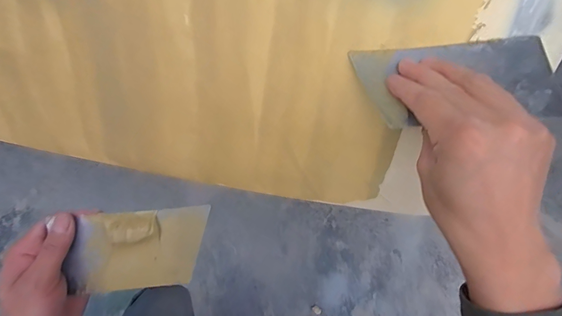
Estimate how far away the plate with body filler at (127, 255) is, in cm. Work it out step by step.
Edges: (65, 256), (200, 245)
Real size ~ 12.5 cm
Size in pixels = sqrt((200 - 65)**2 + (256 - 245)**2) = 135 px
Focal length ~ 340 px
Distance from the camera = focal length * real size / size in pixels = 340 * 12.5 / 135 = 31.5 cm
